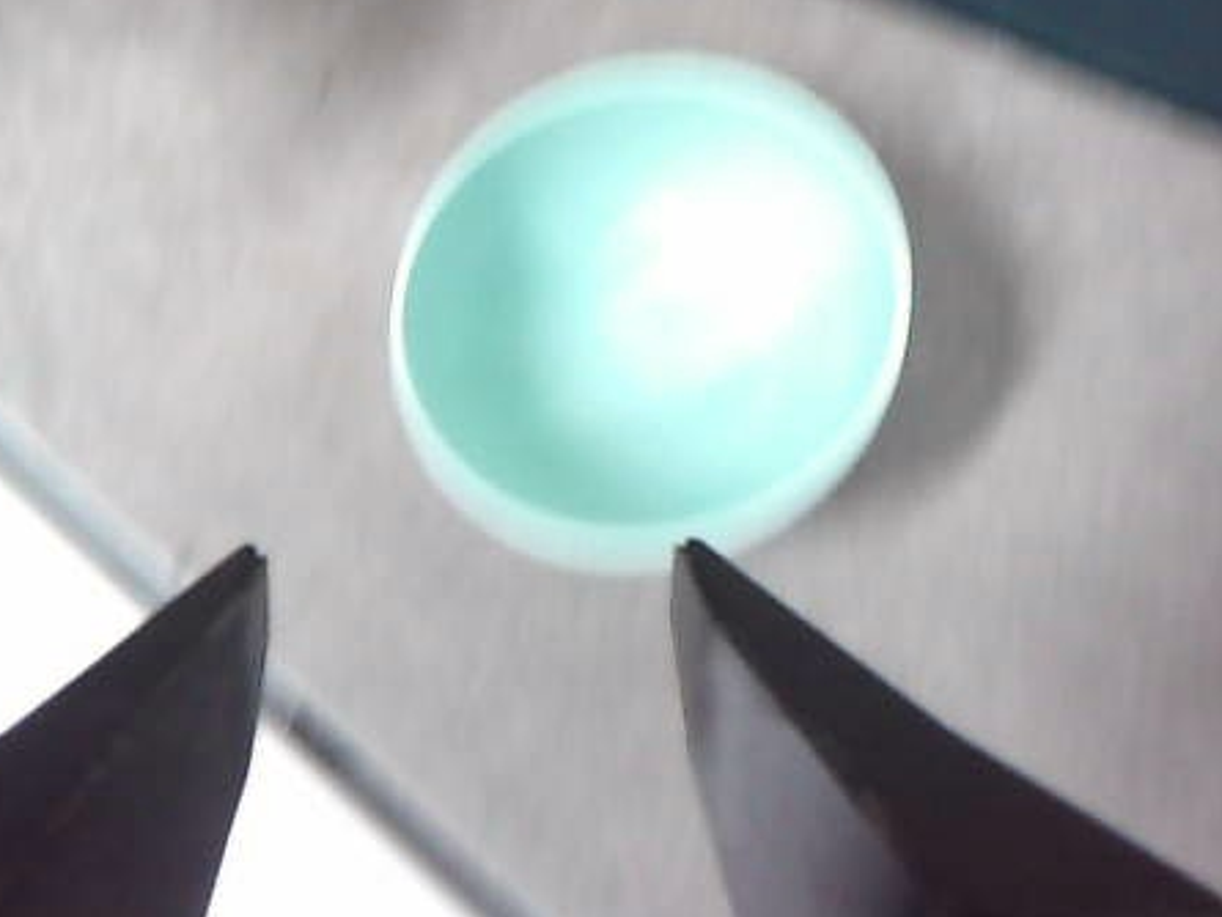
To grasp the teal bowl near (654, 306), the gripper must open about 0.117 meters.
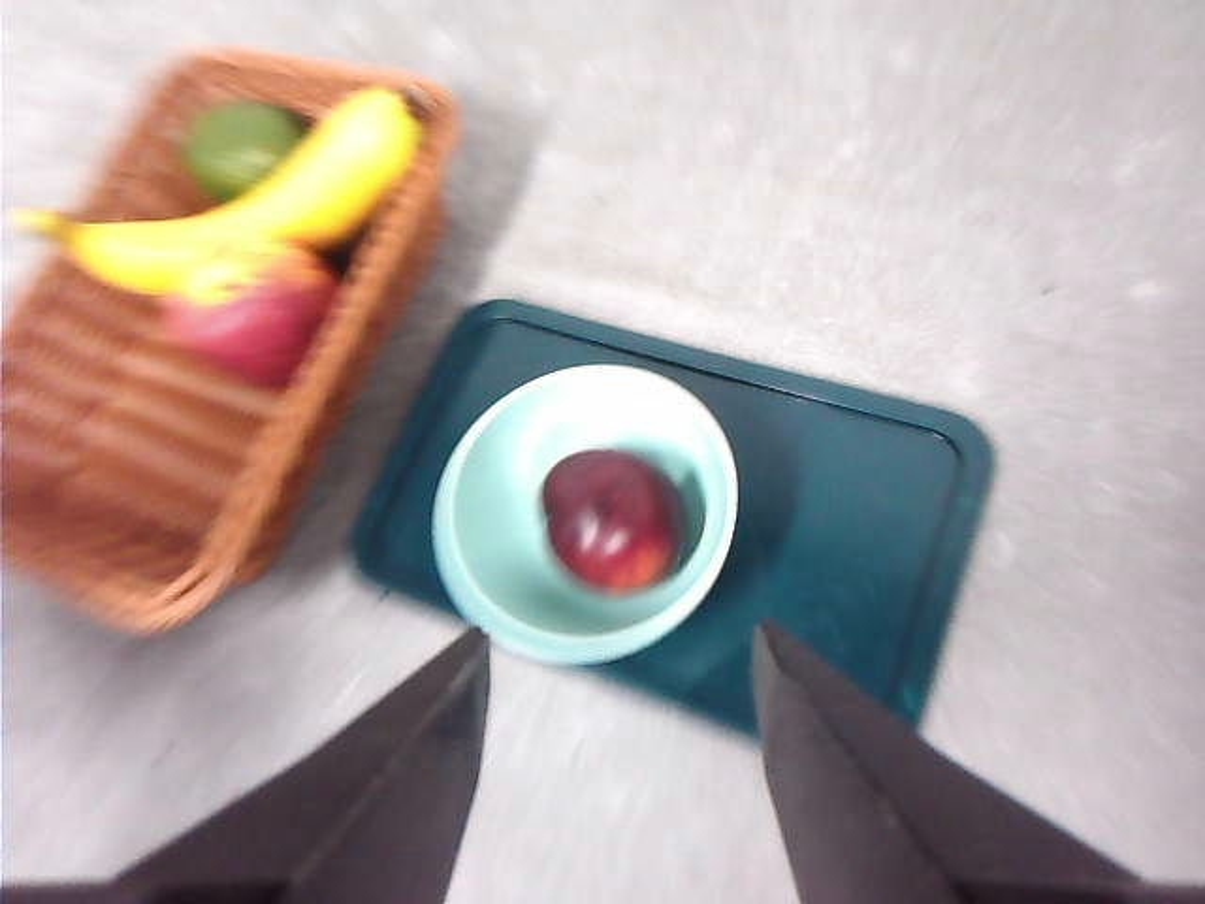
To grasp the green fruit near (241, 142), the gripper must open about 0.056 meters.
